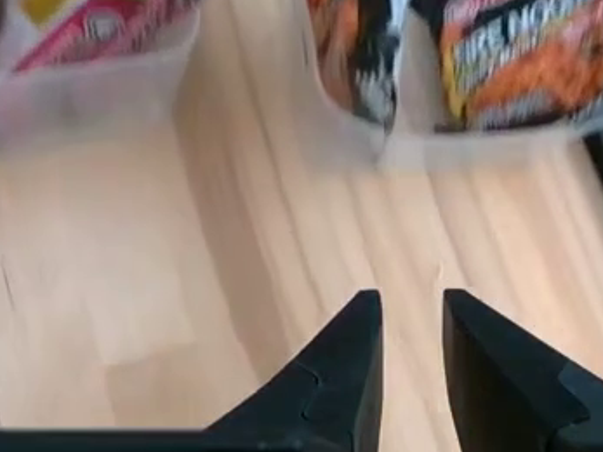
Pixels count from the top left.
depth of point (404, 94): 37 cm.
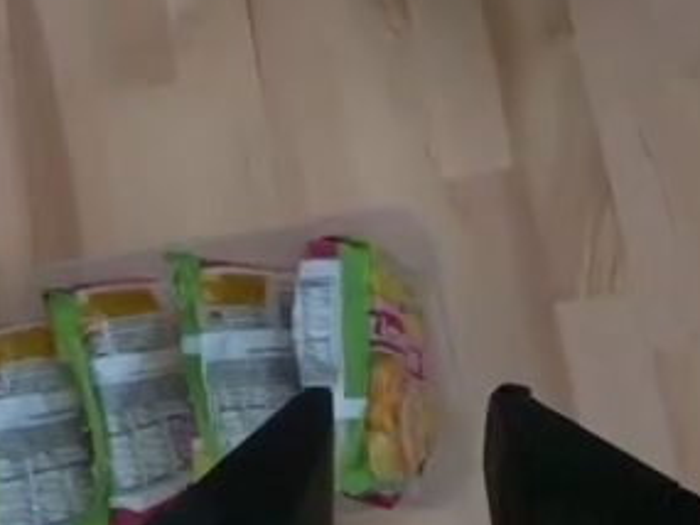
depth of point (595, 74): 48 cm.
